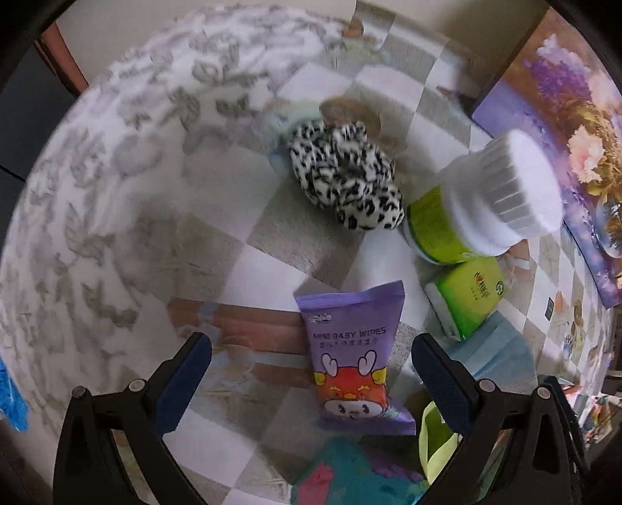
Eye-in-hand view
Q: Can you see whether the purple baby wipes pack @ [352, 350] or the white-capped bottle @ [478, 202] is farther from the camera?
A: The purple baby wipes pack, it's more distant.
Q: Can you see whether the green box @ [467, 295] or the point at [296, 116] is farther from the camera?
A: The point at [296, 116], it's more distant.
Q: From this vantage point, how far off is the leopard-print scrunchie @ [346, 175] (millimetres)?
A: About 128 millimetres from the camera.
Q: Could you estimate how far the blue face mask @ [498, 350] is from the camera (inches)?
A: Looks like 4.9 inches.
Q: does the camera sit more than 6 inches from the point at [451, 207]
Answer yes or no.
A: no
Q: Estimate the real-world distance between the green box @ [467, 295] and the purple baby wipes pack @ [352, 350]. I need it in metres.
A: It's about 0.089 metres.
